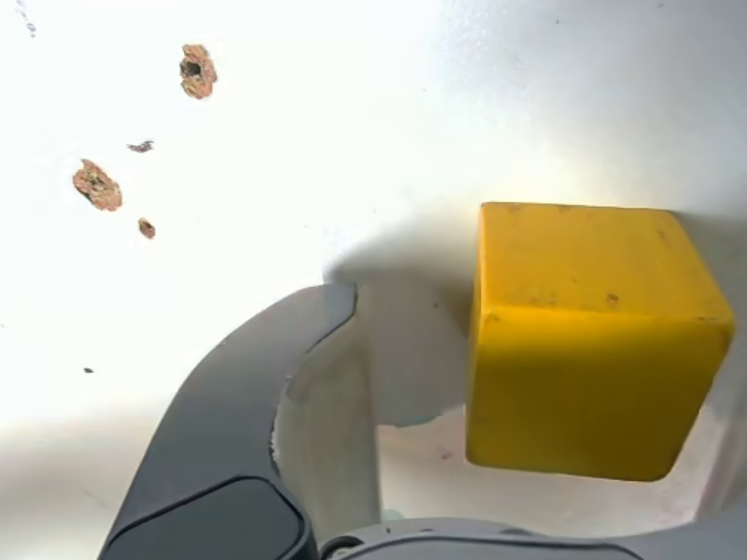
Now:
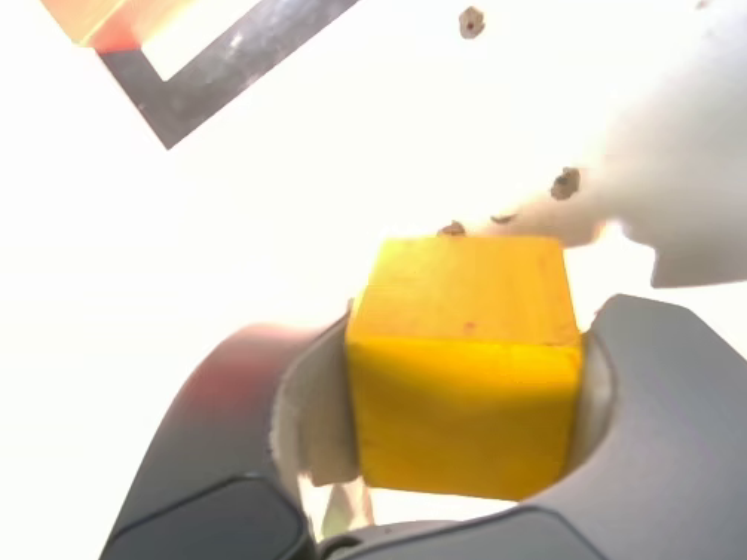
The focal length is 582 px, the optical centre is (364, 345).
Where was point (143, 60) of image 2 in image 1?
out of view
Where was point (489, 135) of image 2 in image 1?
[61, 19]
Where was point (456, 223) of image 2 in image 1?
[90, 163]
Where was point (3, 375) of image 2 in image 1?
out of view
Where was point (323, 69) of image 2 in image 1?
out of view
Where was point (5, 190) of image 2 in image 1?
out of view
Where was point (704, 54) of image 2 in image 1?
out of view
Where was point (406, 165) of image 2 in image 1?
out of view
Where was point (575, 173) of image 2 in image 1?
[201, 52]
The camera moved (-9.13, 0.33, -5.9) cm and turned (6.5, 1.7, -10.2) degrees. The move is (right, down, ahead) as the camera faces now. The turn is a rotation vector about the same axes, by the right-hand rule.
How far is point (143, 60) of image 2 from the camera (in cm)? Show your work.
Same point in image 1: out of view, so can't triangulate
Estimated depth ~ 19.1 cm
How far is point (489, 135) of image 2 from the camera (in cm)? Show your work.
Same point in image 1: (61, 19)
Lens distortion: small
Corrected for the turn = (61, 19) rotated by (-6.5, -1.7, 10.2) degrees = (112, 50)
Disparity in x = 112 - 489 = -377 px
Pixels from centre = 112 - 364 = -252 px
Depth = (focal length * move right - pixels from centre * move ahead) / disparity = (582 * (-9.13) - (-252) * (-5.9)) / (-377) = (-5313.66 - 1486.8) / (-377) = -6800.46 / (-377) = 18.0 cm
